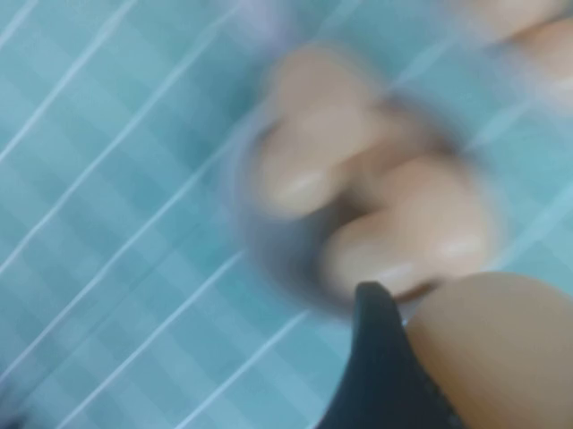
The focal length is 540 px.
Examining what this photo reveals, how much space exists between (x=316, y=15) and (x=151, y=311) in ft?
0.626

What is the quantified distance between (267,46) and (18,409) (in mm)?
271

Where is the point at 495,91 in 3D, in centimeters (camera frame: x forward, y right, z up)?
(27.1, 10.8, 6.4)

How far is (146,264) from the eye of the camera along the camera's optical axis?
0.320 m

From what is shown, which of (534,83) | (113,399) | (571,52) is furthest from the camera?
(113,399)

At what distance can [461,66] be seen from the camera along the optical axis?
27.4 centimetres

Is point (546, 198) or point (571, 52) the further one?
point (546, 198)

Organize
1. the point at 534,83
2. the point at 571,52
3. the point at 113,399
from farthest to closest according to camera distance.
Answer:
the point at 113,399 > the point at 534,83 > the point at 571,52

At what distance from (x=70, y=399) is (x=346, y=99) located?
24.5cm

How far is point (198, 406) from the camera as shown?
314 mm

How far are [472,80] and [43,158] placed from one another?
0.250 metres

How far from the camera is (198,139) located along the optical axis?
31.0 cm

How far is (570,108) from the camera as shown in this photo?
264 mm

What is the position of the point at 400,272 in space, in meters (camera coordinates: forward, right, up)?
(0.246, 0.055, -0.024)

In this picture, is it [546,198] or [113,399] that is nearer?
[546,198]

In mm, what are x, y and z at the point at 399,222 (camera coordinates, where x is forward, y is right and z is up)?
(244, 54, -1)

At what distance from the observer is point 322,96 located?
0.257m

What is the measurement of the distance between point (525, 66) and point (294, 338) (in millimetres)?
181

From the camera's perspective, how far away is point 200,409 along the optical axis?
0.314 meters

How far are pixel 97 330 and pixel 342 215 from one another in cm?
16.9

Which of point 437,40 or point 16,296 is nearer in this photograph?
point 437,40

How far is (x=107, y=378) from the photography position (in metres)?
0.328

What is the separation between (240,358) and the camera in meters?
0.307
